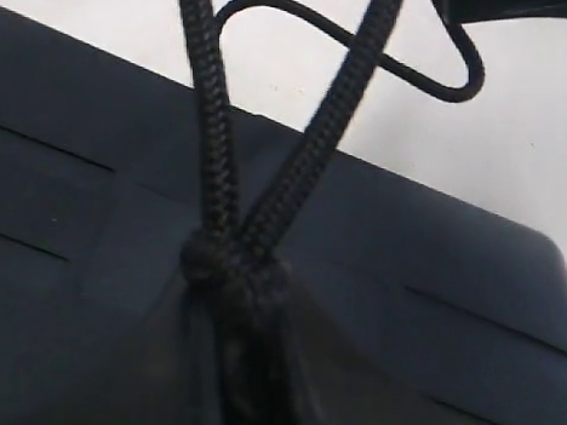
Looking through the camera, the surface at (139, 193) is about 184 millimetres away.
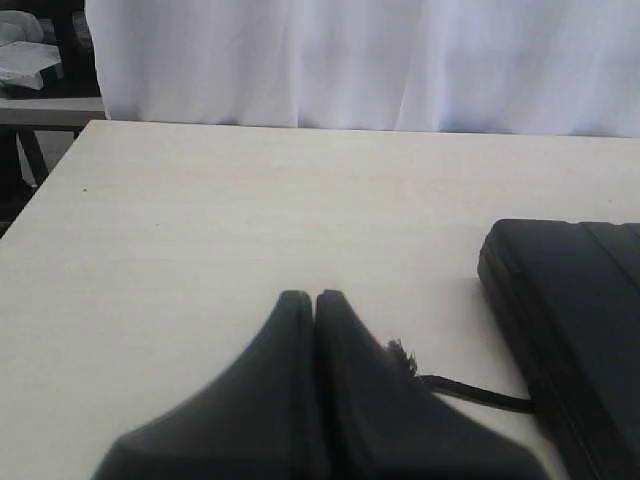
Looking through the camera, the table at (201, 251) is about 445 millimetres away.
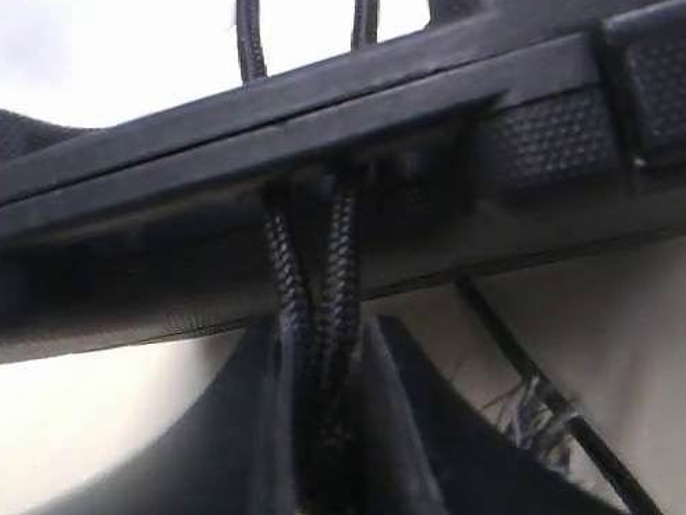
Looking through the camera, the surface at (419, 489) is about 68 millimetres away.
